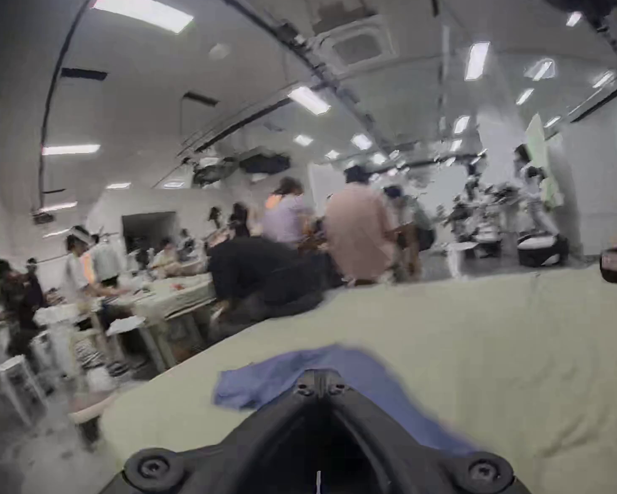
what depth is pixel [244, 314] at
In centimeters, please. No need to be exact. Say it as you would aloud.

One hundred one centimetres.

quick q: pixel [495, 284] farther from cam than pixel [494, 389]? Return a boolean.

True

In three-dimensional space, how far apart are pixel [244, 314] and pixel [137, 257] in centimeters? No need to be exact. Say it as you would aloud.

Four hundred sixty centimetres.

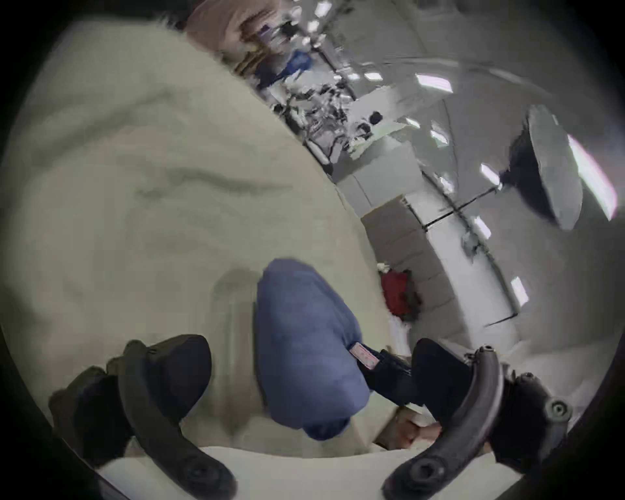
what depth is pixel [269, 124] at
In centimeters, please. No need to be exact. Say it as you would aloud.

Forty-seven centimetres.

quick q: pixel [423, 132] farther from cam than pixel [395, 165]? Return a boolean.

True

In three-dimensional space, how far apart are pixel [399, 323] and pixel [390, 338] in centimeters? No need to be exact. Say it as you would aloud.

Twenty-two centimetres.

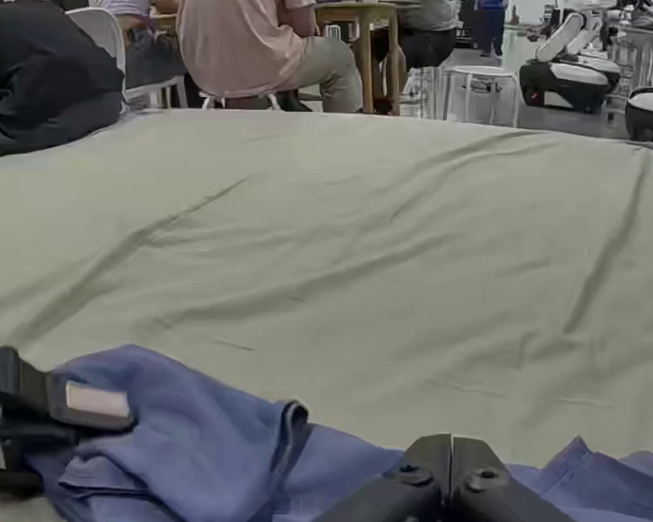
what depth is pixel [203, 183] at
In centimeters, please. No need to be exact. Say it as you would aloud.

Seventy-one centimetres.

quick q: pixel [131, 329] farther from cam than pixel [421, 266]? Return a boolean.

False

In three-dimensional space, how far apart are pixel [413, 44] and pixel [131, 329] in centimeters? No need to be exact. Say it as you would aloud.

Two hundred fifty centimetres.

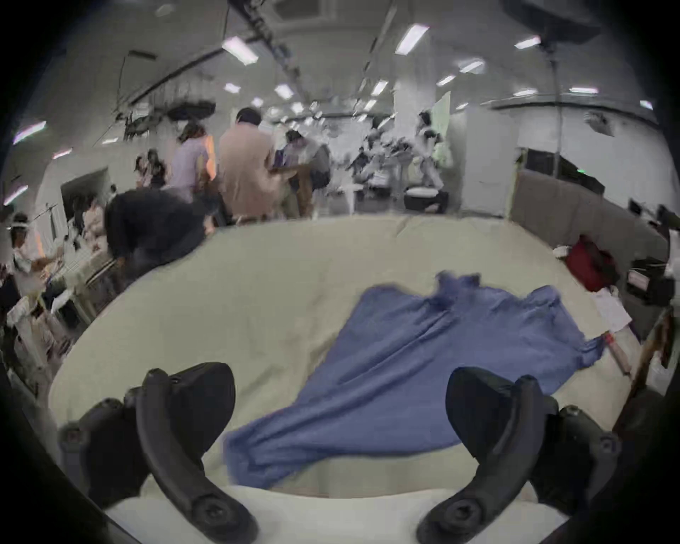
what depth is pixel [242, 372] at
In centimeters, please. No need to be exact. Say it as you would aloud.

Twenty-nine centimetres.

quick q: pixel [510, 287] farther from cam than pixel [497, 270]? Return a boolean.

False

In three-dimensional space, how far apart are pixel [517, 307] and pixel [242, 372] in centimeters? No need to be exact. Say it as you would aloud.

Sixty centimetres.

